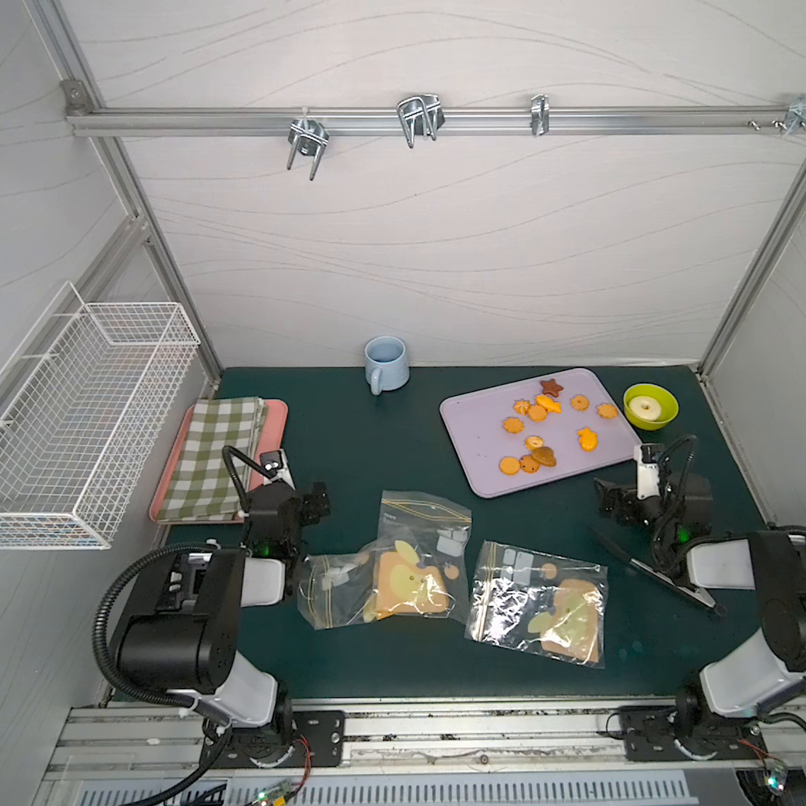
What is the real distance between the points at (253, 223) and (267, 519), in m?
0.582
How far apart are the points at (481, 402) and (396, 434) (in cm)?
20.2
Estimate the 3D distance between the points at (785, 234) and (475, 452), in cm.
72.4
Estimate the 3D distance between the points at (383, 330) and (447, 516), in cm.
47.9
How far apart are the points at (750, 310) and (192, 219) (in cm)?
115.4
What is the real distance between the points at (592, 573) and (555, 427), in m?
0.338
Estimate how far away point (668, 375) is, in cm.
123.7
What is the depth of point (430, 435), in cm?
111.8
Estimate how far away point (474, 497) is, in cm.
102.5
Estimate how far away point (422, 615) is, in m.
0.829
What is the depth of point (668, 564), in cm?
73.2
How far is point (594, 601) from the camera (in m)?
0.864
